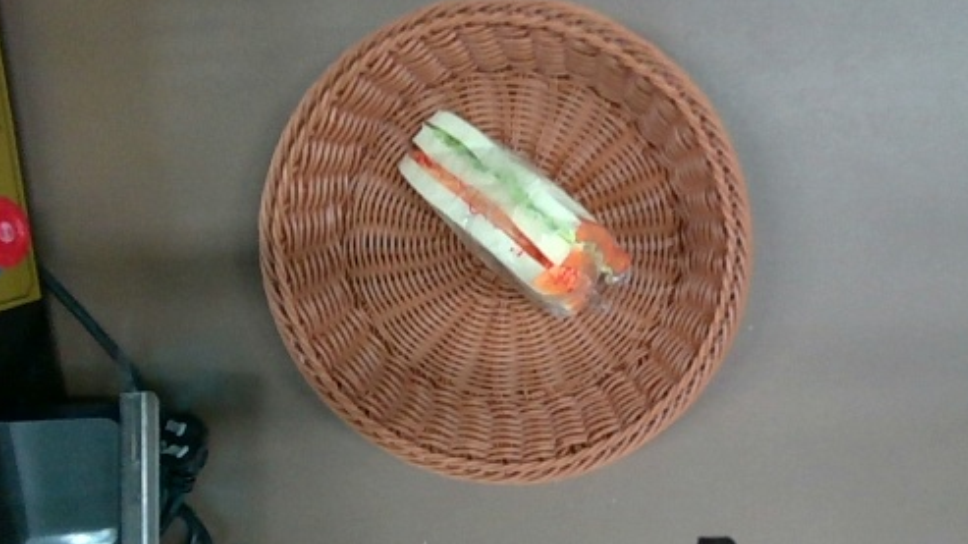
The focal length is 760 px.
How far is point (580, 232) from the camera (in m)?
0.38
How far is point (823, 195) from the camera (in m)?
0.51
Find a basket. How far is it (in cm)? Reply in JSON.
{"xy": [346, 317], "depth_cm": 49.6}
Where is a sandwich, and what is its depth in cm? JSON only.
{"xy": [513, 217], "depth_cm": 39.7}
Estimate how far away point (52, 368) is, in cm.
50.8
